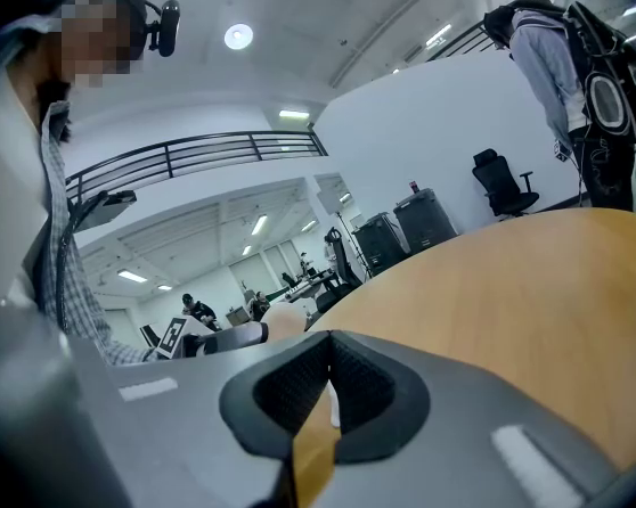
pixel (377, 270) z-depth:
252 centimeters
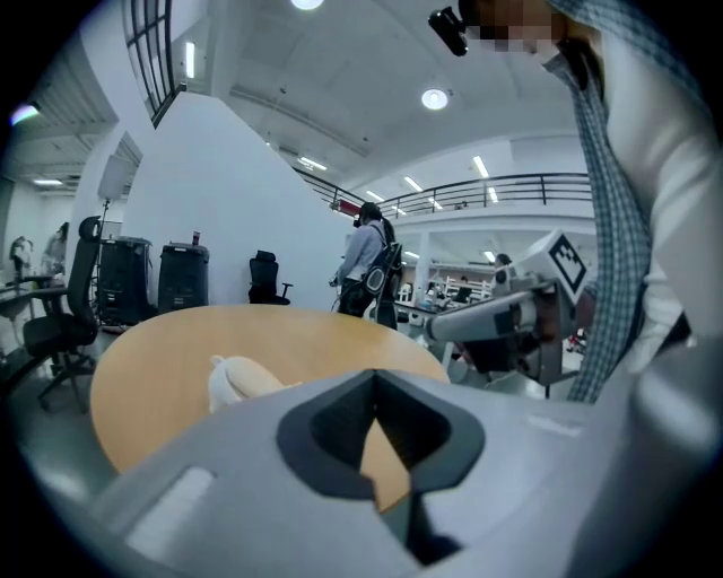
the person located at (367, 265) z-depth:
117 centimeters
